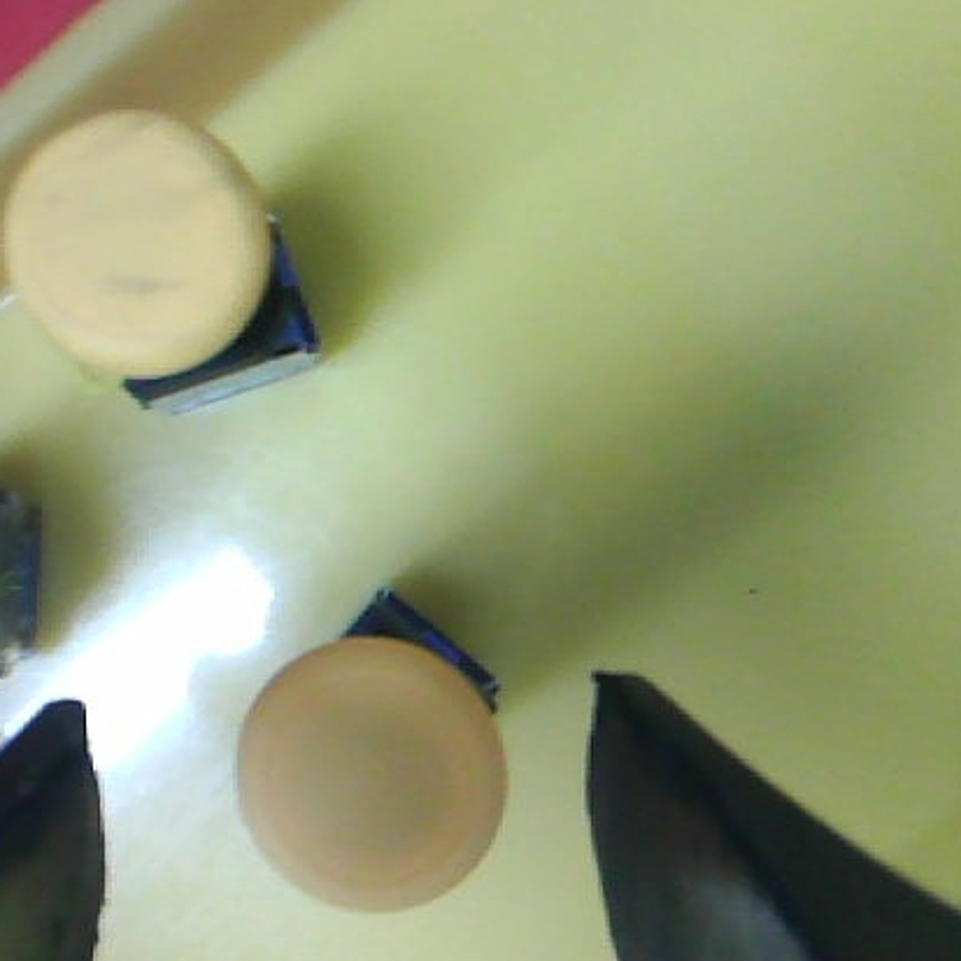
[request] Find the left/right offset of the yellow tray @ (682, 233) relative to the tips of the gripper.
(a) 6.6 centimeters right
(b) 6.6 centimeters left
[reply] a
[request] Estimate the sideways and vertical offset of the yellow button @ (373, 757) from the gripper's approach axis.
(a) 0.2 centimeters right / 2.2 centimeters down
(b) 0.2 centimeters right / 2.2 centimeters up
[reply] a
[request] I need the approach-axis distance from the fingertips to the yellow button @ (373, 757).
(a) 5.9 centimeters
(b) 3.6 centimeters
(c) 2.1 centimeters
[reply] b
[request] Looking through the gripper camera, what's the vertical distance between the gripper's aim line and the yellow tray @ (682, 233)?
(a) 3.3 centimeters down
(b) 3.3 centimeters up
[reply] b
